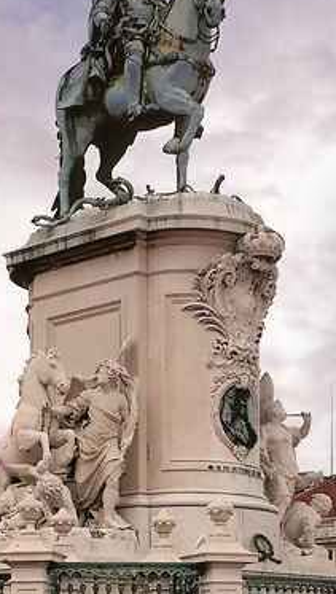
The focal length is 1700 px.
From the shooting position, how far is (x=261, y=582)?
17846 millimetres

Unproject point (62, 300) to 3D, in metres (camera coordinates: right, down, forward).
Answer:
(-1.37, 0.04, 22.26)

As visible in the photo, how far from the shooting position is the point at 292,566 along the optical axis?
2108cm

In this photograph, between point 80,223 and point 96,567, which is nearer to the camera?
point 96,567

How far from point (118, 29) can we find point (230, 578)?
28.8ft

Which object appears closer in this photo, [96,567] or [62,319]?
[96,567]

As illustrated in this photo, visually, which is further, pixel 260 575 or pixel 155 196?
pixel 155 196

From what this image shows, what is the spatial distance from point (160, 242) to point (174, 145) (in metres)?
1.53

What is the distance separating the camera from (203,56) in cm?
2251

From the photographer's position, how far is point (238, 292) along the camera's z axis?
69.6 feet

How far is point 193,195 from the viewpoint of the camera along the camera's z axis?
2143cm

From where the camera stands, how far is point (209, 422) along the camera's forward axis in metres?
20.7

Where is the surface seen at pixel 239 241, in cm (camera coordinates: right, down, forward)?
(89, -69, 2123)

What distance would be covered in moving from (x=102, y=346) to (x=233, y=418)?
1.96m

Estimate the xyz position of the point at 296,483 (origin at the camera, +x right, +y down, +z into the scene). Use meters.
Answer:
(1.69, 2.44, 22.25)

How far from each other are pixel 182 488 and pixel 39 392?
6.91 feet

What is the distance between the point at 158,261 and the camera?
69.9 ft

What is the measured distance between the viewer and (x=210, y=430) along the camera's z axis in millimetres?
20699

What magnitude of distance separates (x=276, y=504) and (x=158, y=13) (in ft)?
21.7

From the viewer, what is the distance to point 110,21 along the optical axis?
22.6m

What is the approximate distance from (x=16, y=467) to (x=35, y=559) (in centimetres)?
443
